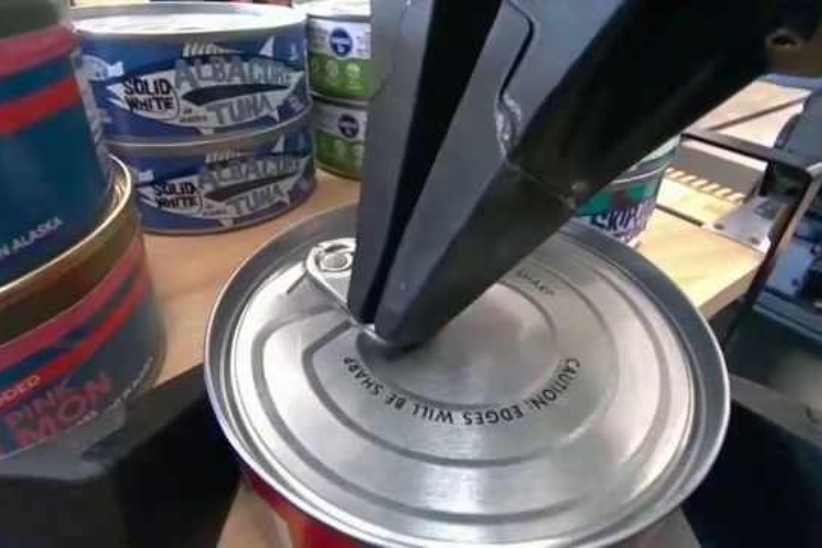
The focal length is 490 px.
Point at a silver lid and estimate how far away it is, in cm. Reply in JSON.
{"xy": [528, 436], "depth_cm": 7.0}
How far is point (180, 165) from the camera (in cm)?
15.4
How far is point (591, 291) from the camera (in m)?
0.09
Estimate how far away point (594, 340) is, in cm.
8.3
